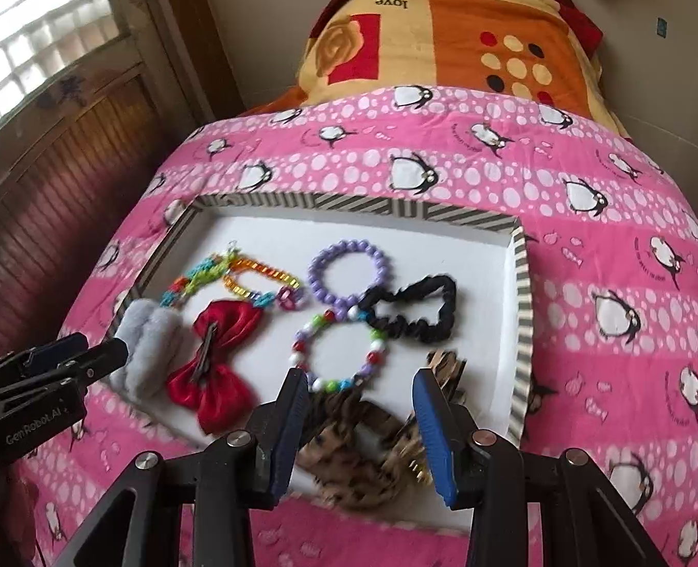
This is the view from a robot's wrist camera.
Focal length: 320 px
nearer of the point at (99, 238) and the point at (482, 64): the point at (482, 64)
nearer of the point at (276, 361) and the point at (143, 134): the point at (276, 361)
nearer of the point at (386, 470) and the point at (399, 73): the point at (386, 470)
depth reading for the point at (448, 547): 13.4 centimetres
